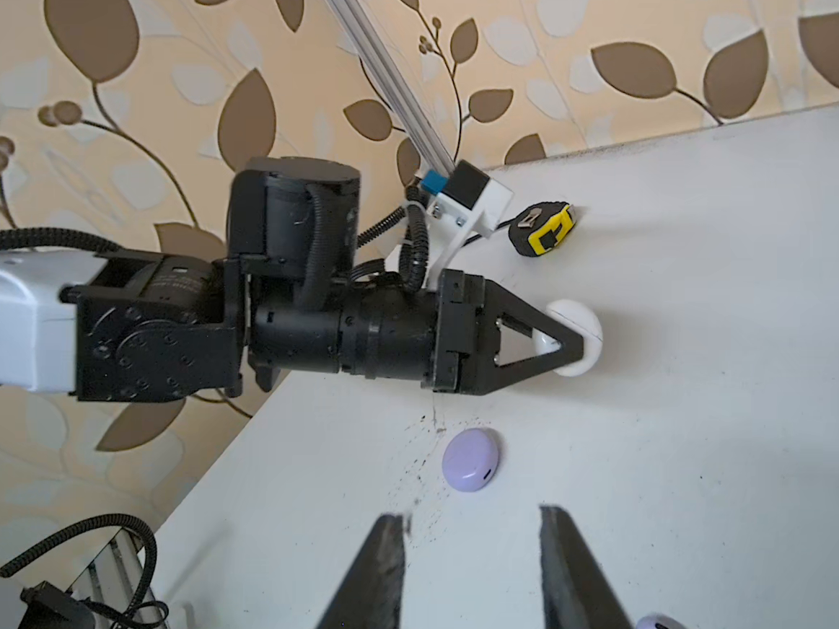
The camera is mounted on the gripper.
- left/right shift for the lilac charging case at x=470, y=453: Right by 0.3 cm.
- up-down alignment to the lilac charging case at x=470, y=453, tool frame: Down by 22.3 cm.
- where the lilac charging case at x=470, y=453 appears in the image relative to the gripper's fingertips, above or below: Above.
